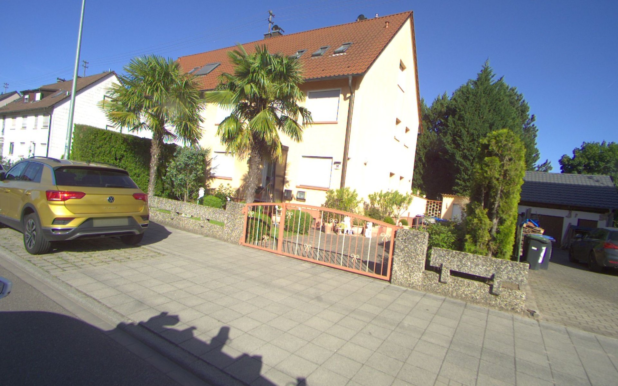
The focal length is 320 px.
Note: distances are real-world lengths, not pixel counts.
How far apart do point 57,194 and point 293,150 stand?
992 centimetres

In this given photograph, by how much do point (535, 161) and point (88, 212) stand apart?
143 feet

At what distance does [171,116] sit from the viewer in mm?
11064

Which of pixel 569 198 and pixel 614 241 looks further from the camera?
pixel 569 198

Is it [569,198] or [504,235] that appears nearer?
[504,235]

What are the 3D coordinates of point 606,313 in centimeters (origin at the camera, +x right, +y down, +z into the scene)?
(491, 178, 527)

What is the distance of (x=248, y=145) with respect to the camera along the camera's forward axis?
28.8 feet

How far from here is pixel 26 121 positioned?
31.7m

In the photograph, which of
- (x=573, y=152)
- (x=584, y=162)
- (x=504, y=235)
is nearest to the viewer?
(x=504, y=235)

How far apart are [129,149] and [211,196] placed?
374 centimetres

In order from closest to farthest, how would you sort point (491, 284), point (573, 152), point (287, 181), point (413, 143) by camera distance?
point (491, 284) < point (287, 181) < point (413, 143) < point (573, 152)

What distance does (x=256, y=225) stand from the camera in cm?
804

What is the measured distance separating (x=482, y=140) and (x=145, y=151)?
43.0 feet

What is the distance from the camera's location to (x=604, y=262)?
9.46m

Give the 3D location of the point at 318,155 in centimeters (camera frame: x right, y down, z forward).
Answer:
(33, -188, 1338)

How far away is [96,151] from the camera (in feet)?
39.3

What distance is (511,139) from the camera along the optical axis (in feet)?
16.3

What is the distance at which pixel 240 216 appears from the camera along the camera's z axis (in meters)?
7.46

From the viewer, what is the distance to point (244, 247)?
7.37 metres

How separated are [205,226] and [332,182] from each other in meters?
6.22

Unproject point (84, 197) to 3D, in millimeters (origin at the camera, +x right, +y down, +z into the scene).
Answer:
(-3681, -72, 5185)

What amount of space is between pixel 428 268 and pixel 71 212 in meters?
6.01
